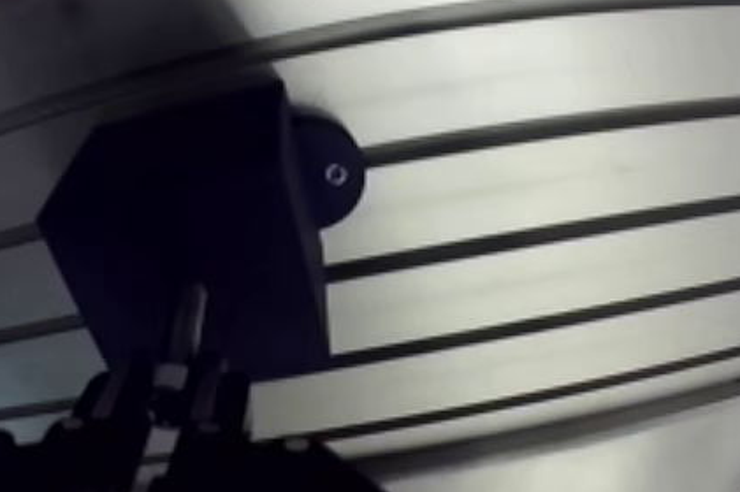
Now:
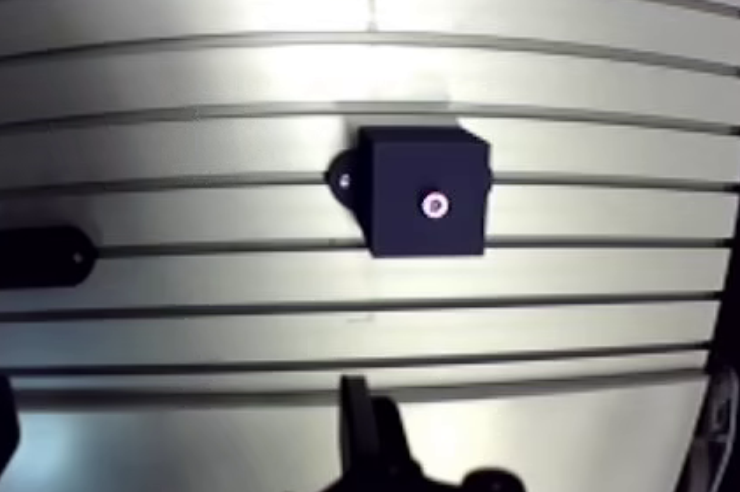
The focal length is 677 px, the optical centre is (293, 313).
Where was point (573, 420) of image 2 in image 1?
[581, 472]
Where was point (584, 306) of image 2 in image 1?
[583, 325]
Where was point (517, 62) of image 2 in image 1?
out of view
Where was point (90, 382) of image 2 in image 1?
out of view
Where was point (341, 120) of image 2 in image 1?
[60, 126]
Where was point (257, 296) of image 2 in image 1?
[50, 391]
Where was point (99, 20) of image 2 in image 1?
out of view
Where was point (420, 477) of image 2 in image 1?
moved
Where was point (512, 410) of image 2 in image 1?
[480, 477]
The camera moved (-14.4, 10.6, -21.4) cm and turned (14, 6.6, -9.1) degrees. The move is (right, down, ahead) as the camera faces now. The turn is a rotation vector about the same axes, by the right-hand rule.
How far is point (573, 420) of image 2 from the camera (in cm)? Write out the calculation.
Same point in image 1: (581, 472)
Lens distortion: too large to triangulate
Estimated depth ~ 55.5 cm
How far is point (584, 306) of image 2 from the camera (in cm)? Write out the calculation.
Same point in image 1: (583, 325)
Lens distortion: too large to triangulate
Estimated depth ~ 52.3 cm
